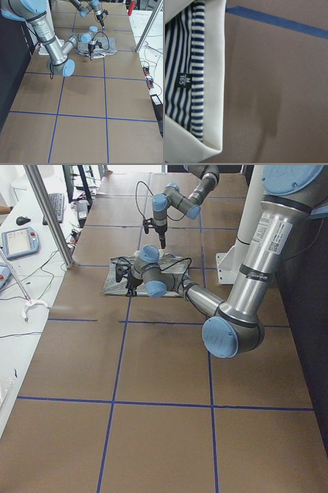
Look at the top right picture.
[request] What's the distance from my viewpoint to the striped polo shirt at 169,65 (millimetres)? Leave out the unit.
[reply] 144
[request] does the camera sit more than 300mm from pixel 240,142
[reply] No.
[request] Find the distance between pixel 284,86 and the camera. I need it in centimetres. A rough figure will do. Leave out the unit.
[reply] 18
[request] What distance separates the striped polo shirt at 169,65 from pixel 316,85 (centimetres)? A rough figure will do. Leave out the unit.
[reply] 16
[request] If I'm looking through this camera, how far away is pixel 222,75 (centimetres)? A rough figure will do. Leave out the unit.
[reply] 16
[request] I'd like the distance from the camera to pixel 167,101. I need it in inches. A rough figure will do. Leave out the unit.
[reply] 6
